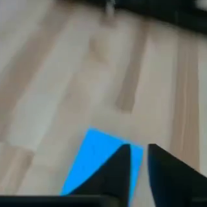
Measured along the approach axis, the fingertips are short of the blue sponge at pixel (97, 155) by 8.4cm.
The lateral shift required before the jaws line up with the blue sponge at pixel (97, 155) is 3.4cm left.
